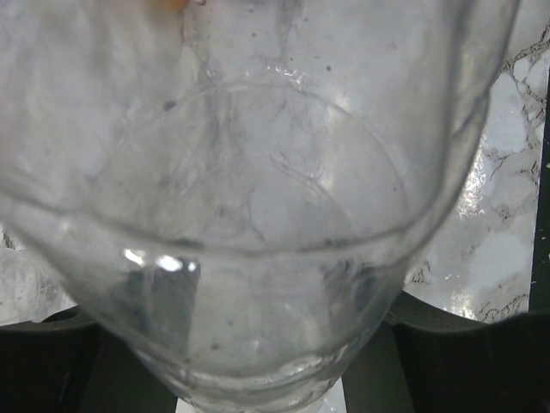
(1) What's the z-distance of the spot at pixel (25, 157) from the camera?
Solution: Maybe 35.7cm.
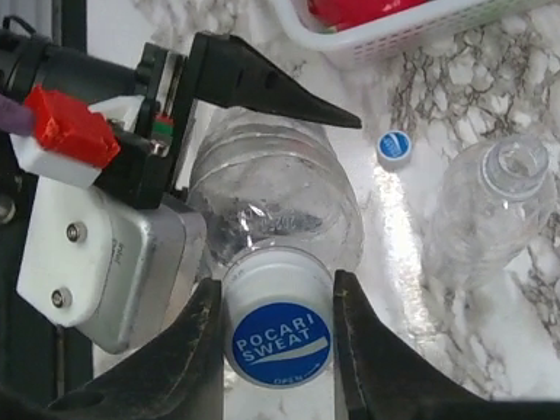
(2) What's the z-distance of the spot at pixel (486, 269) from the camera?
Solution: Maybe 37.1cm.
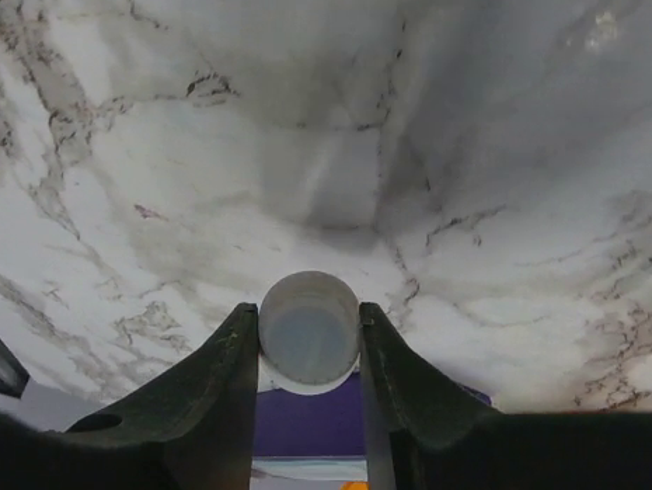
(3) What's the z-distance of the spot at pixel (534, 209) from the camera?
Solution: Maybe 13.0cm.
